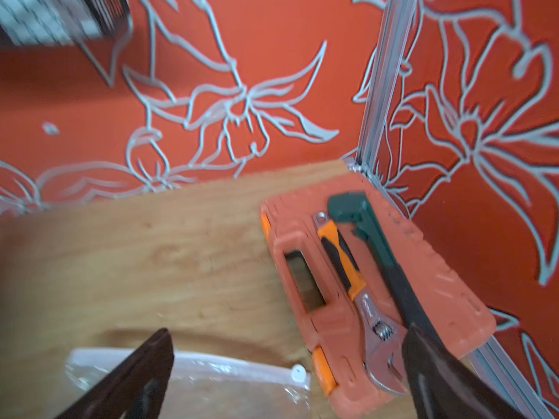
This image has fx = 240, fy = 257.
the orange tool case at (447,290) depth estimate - 26 centimetres
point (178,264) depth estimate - 38 centimetres
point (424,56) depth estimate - 34 centimetres
